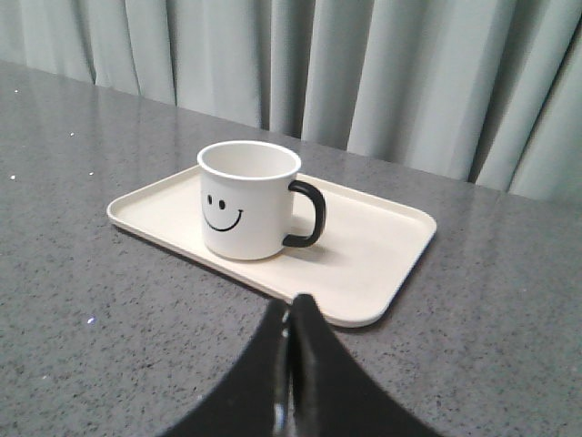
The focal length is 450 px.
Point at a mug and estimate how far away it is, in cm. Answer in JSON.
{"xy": [247, 199], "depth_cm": 37.5}
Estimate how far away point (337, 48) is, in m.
0.69
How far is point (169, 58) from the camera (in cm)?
82.6
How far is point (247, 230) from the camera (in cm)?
39.1
